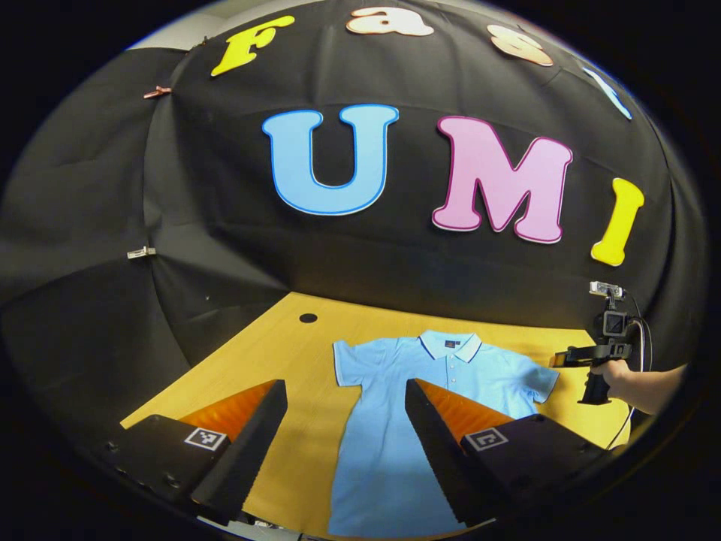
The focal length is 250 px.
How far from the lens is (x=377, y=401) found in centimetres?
38.8

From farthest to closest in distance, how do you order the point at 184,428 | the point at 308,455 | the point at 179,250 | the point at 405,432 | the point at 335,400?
the point at 179,250
the point at 335,400
the point at 405,432
the point at 308,455
the point at 184,428

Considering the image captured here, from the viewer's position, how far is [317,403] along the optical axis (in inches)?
15.05

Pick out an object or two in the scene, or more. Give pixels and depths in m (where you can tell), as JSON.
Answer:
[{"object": "pale wall", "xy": [198, 24]}, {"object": "blue shirt", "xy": [393, 420], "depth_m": 0.343}]

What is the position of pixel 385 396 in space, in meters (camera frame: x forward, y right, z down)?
(0.402, 0.049, 0.269)

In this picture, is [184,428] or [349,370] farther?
[349,370]

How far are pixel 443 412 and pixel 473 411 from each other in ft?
0.054

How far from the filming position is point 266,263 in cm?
71.3

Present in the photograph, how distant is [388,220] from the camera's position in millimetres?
552

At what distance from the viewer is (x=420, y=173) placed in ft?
1.570

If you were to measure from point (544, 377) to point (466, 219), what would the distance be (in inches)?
19.01

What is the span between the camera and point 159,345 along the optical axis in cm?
56.0

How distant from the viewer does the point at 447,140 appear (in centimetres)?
43.0

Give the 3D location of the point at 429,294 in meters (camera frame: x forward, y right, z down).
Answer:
(0.659, 0.194, 0.074)

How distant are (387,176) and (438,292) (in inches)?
14.72

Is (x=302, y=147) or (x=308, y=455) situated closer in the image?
(x=308, y=455)

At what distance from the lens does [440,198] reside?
19.57 inches

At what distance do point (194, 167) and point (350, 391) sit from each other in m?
0.812
